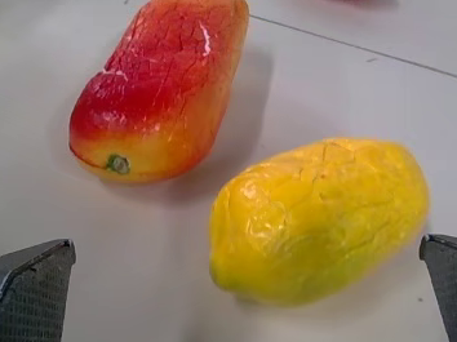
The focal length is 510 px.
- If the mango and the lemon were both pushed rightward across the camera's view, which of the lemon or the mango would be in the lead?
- the lemon
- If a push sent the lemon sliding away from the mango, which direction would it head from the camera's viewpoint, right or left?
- right
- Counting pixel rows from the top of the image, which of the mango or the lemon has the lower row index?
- the mango
